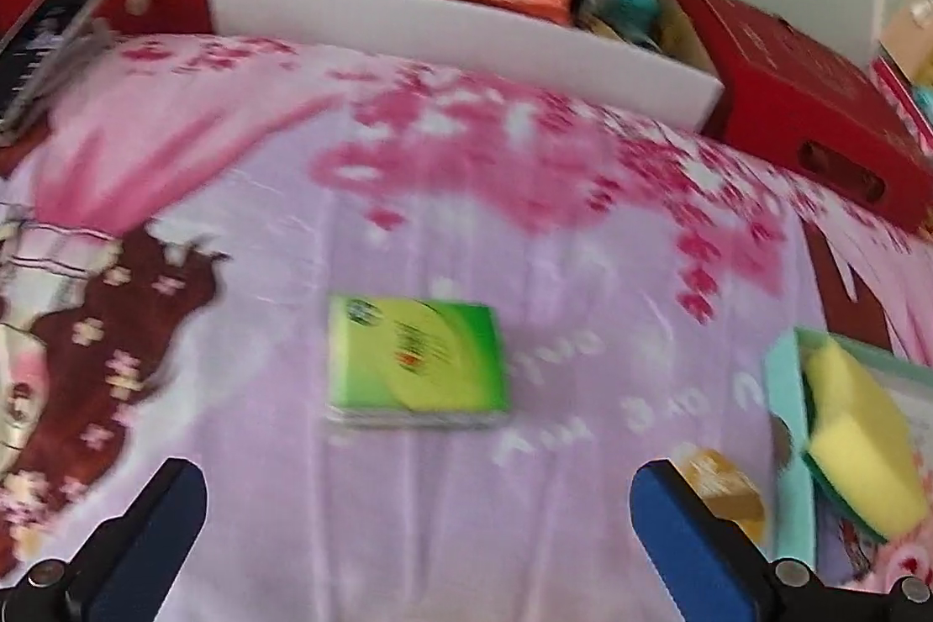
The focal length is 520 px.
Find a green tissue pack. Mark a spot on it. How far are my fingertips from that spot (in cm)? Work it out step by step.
Where the fingertips would meet: pixel (413, 454), depth: about 13.1 cm
Green tissue pack: pixel (419, 365), depth: about 18.8 cm
Ahead = object depth - fingertip depth = 18.8 - 13.1 = 5.7 cm
Right of the fingertips: about 0.2 cm
Down from the fingertips: about -1.8 cm
Total distance = sqrt(ahead^2 + right^2 + down^2) = sqrt(5.7^2 + 0.2^2 + (-1.8)^2) = 6.0 cm
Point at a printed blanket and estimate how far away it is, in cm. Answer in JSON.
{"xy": [250, 212], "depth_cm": 24.4}
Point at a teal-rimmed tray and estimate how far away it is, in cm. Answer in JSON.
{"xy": [785, 413], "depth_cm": 20.0}
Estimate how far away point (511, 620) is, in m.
0.161
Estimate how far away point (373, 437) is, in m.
0.193
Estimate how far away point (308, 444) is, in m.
0.188
